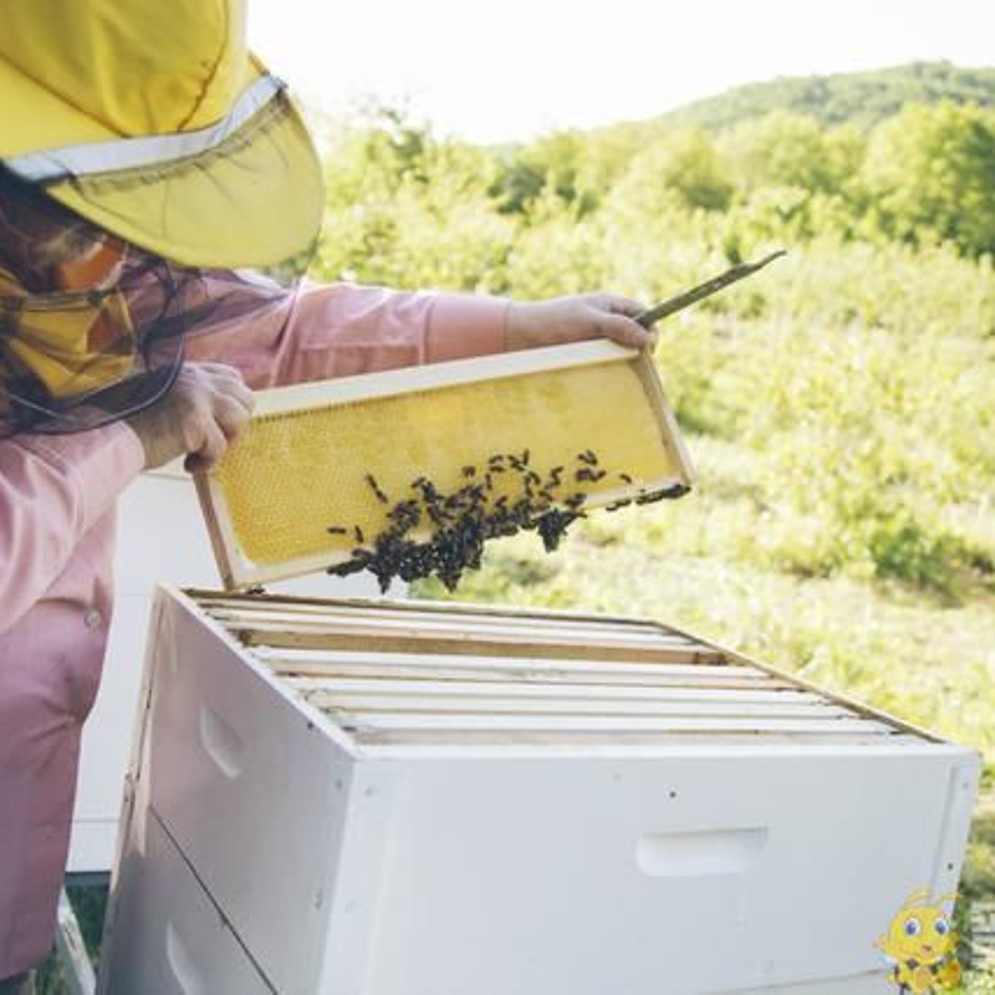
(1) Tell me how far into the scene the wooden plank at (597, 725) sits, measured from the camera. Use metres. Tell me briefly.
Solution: The wooden plank at (597, 725) sits 1.465 m from the camera.
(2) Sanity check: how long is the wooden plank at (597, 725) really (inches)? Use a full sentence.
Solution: End to end, the wooden plank at (597, 725) spans about 16.7 in.
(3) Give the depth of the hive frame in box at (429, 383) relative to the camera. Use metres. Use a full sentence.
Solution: In this image, the depth of the hive frame in box at (429, 383) is roughly 1.745 m.
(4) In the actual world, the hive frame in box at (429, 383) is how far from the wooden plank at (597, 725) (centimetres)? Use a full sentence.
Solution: The distance of the hive frame in box at (429, 383) from the wooden plank at (597, 725) is about 43.2 cm.
